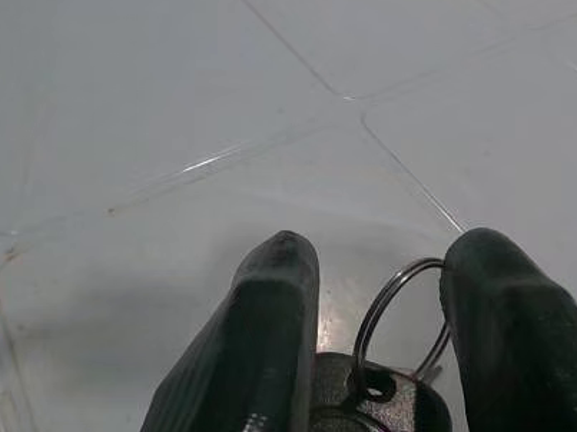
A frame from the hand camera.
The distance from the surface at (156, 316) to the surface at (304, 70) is 11 cm.
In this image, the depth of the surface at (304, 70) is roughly 20 cm.
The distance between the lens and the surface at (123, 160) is 15 cm.
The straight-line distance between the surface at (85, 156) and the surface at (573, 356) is 13 cm.
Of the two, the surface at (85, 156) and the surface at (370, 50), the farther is the surface at (370, 50).
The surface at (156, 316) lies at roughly 12 cm from the camera.
